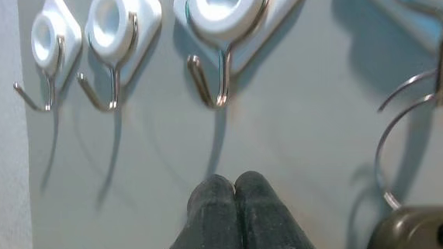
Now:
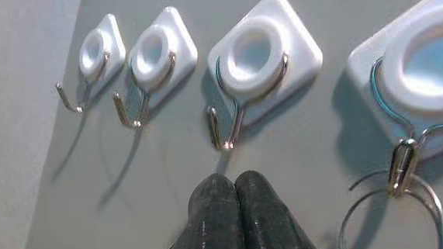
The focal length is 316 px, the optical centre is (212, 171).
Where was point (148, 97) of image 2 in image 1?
[118, 72]
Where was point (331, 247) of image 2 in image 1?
[370, 183]
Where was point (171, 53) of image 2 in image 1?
[130, 14]
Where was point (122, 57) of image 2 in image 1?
[78, 35]
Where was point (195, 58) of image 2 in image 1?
[159, 12]
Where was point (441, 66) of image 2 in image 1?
out of view
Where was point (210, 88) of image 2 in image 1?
[185, 42]
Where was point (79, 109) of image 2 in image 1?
[48, 108]
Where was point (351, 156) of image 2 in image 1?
[372, 71]
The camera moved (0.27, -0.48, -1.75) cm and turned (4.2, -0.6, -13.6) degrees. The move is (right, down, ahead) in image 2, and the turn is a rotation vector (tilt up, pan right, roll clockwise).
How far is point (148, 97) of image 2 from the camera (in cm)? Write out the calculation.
Match in image 1: (118, 72)
Lens distortion: small
With the camera's turn undone = (118, 72) rotated by (-4.2, 0.6, 13.6) degrees = (146, 79)
Shift in y = 79 - 97 = -18 px
Pixels from centre = 79 - 171 = -92 px
Depth = (focal length * move down - pixels from centre * move ahead) / shift = (316 * (-0.48) - (-92) * (-1.75)) / (-18) = (-151.68 - 161) / (-18) = -312.68 / (-18) = 17.4 cm
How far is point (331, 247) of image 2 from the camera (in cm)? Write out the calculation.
Match in image 1: (370, 183)
Lens distortion: small
With the camera's turn undone = (370, 183) rotated by (-4.2, 0.6, 13.6) degrees = (366, 244)
Shift in x = 366 - 331 = 35 px
Pixels from centre = 366 - 212 = 154 px
Depth = (focal length * move right - pixels from centre * move ahead) / shift = (316 * 0.27 - 154 * (-1.75)) / 35 = (85.32 - (-269.5)) / 35 = 354.82 / 35 = 10.1 cm
